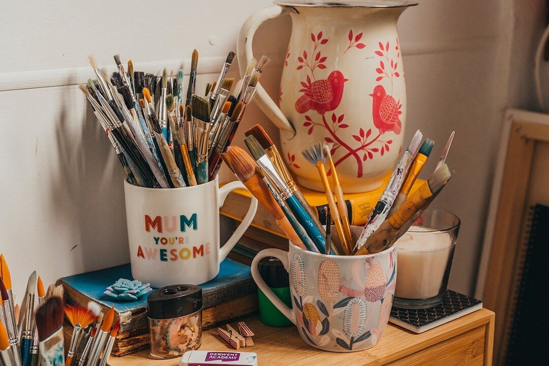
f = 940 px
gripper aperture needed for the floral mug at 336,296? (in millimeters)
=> About 118 millimeters
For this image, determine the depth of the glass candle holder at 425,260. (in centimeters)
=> About 84.2 centimeters
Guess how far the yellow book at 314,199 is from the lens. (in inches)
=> About 35.1 inches
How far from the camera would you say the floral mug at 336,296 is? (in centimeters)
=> About 76.4 centimeters
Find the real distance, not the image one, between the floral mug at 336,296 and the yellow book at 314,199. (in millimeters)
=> About 148 millimeters
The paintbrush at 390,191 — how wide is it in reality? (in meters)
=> About 0.012 meters
